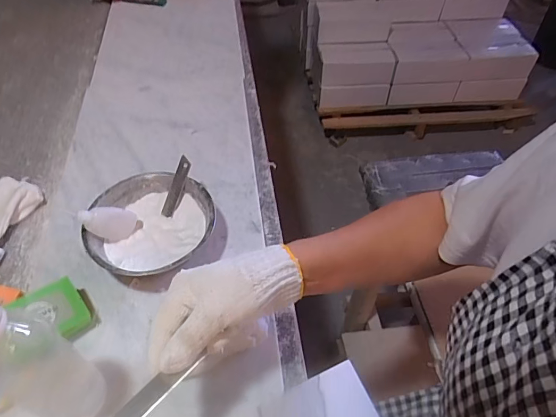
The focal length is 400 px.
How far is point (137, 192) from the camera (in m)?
0.509
